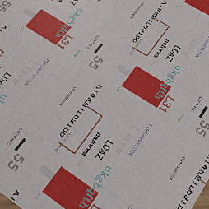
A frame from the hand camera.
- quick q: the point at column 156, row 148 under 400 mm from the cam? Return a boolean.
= True
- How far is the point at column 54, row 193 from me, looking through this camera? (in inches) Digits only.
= 7.8
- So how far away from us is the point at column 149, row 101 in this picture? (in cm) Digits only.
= 21.8
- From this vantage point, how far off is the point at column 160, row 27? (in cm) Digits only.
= 24.0
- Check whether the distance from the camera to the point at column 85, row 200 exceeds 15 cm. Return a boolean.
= True
